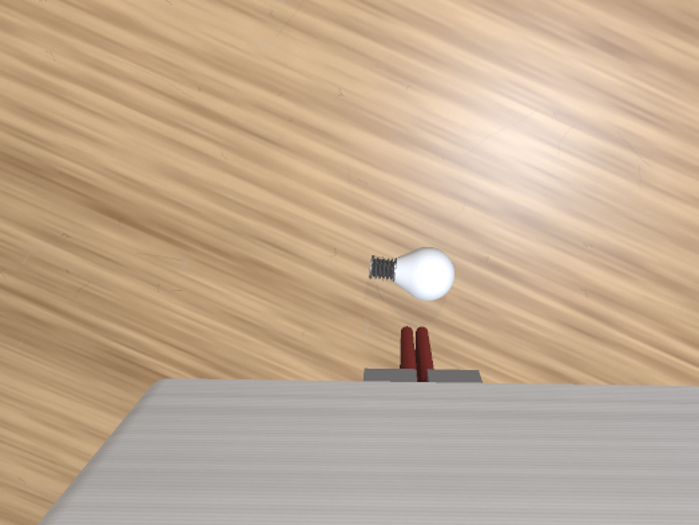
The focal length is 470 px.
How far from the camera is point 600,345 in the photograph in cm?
23.0

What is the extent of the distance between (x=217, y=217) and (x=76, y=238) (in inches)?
2.97

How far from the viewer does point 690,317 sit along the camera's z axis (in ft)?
0.720

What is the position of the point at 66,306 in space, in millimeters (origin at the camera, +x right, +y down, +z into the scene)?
(-149, 23, 263)

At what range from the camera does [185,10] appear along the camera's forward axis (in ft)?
0.702

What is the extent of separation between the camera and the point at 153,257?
24.9cm

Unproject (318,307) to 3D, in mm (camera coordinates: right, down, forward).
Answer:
(-15, 23, 244)

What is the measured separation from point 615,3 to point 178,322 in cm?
26.0

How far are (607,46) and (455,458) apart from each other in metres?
0.197

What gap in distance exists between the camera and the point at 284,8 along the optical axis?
0.208 meters

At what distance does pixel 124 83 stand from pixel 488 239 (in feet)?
0.621

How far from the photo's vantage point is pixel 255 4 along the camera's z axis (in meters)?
0.209

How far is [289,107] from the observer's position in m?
0.219

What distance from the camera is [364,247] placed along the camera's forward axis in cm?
23.3
